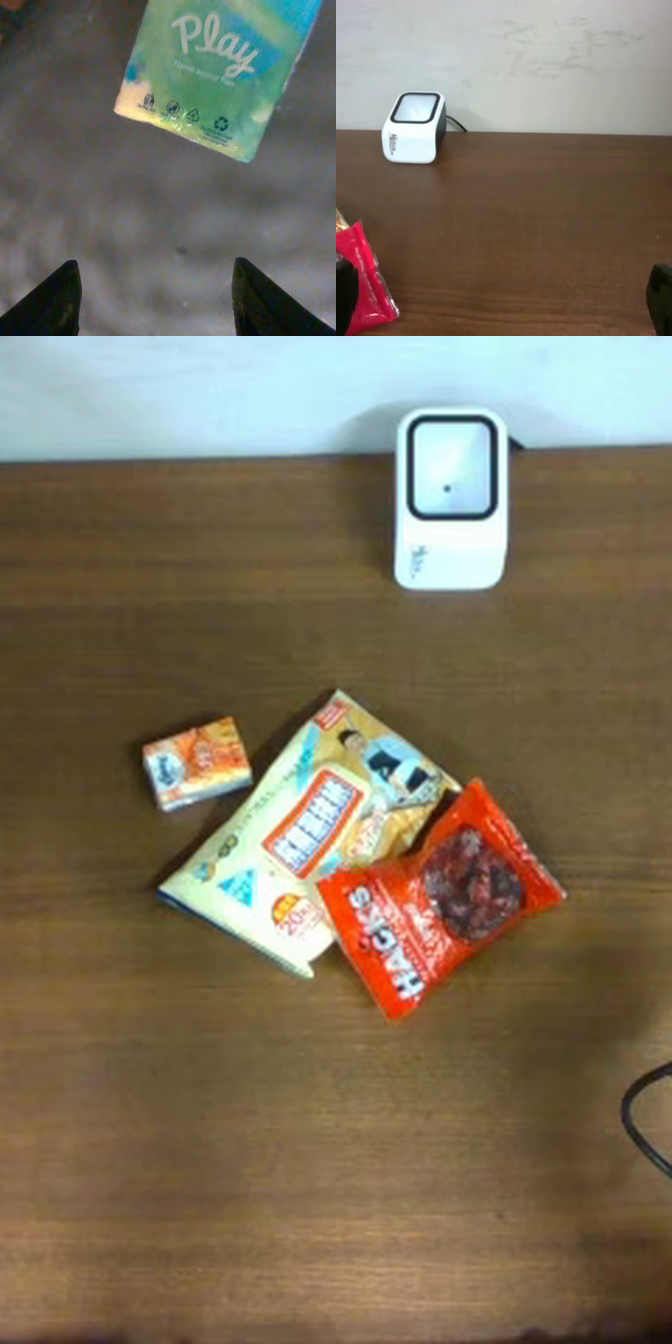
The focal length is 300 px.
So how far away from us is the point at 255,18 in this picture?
9.3 centimeters
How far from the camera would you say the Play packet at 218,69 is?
9.7 centimeters
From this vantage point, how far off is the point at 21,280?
16.0 centimeters
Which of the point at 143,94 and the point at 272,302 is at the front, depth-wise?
The point at 272,302
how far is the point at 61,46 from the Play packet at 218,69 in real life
7.2 centimeters
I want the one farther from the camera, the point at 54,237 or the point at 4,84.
The point at 54,237
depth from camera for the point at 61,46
12.8 centimeters
